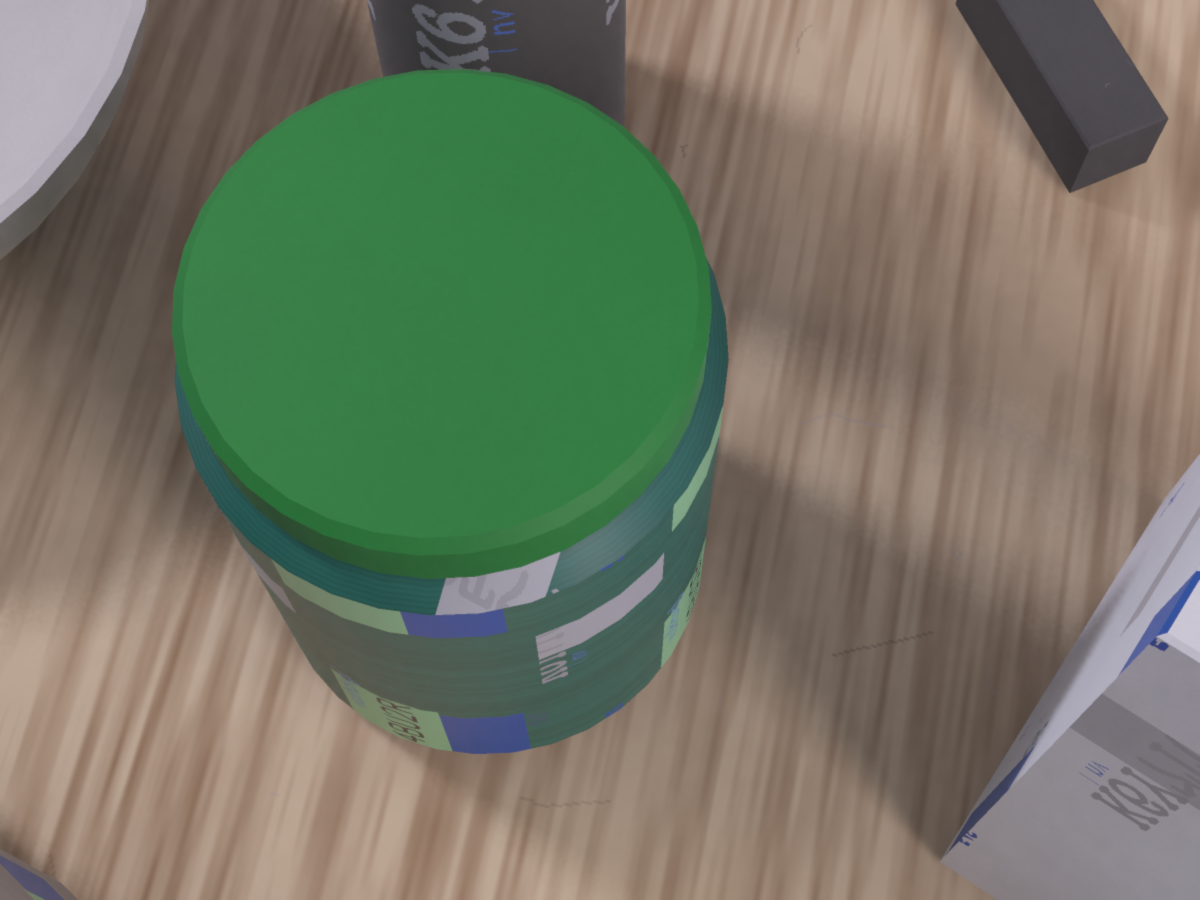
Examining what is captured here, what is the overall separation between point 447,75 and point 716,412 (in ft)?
0.224

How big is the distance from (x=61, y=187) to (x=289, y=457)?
0.430ft

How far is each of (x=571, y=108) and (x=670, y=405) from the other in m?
0.053

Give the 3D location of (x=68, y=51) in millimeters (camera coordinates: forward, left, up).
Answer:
(428, 121, 91)

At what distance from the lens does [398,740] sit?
0.383m

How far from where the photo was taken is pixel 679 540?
0.314 m

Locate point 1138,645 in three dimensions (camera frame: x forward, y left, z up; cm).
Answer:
(23.8, -6.8, -2.5)

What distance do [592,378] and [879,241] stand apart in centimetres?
16.4

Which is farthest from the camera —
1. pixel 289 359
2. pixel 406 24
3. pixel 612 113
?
pixel 612 113

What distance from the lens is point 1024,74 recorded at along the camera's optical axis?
42.5 cm

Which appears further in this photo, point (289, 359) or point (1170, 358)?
point (1170, 358)

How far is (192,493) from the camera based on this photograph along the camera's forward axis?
0.403 meters

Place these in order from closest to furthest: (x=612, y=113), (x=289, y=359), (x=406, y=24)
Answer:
(x=289, y=359) < (x=406, y=24) < (x=612, y=113)

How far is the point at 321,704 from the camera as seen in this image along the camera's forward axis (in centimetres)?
38.6

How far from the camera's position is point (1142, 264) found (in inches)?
16.58

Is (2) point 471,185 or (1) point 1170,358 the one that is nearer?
(2) point 471,185

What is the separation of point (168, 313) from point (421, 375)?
15.8 centimetres

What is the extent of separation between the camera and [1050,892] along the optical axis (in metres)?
0.341

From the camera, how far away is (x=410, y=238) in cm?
28.7

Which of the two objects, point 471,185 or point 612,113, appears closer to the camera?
point 471,185

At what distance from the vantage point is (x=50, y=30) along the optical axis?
434 mm

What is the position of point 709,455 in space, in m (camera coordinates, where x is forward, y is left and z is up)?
(0.300, -0.018, -0.001)

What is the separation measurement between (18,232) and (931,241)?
0.197m
